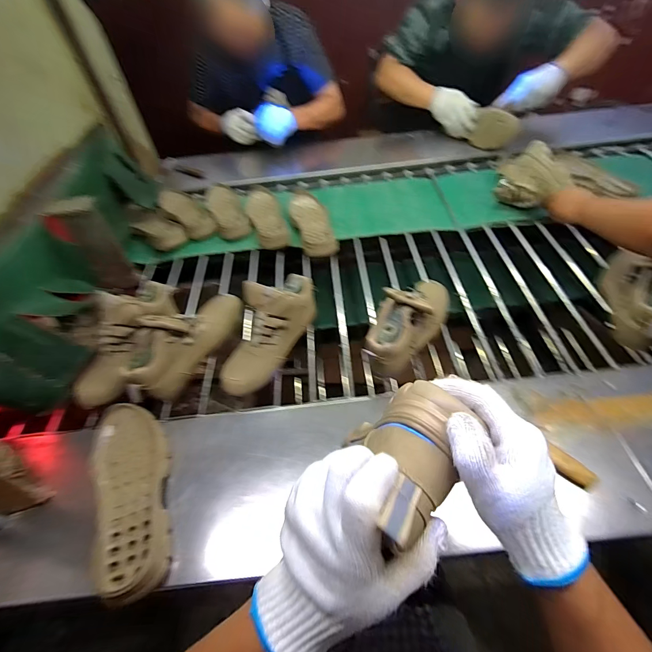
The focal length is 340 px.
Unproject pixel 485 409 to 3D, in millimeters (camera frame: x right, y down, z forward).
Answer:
(132, 69, 284)

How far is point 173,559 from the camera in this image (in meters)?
0.470

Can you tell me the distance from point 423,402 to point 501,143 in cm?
115.0

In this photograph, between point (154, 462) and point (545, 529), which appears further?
point (154, 462)

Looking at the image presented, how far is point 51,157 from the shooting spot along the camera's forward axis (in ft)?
2.362

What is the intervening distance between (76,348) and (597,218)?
42.49 inches

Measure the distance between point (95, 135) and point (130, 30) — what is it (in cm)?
33.5

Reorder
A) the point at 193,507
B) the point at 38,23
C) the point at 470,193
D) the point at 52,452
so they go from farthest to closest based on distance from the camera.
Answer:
the point at 470,193 > the point at 38,23 > the point at 52,452 > the point at 193,507

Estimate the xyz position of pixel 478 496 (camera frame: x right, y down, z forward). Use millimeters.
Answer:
(117, 131, 263)

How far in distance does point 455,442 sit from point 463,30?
1.444m

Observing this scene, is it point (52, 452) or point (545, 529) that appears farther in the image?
point (52, 452)

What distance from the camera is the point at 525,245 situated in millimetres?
880

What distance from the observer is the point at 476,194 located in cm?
104.9

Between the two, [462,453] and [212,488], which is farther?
[212,488]

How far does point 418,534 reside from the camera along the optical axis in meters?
0.252

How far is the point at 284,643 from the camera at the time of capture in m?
0.252

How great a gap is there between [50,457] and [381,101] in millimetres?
1460

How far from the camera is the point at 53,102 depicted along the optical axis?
77.0 cm

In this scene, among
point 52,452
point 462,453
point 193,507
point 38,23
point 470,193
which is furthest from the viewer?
point 470,193

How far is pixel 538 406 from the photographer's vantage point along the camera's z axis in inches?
22.32

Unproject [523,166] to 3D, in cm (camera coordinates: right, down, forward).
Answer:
(51.6, -41.8, 89.7)

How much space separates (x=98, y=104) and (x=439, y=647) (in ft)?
4.453

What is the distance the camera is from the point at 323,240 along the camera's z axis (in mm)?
888
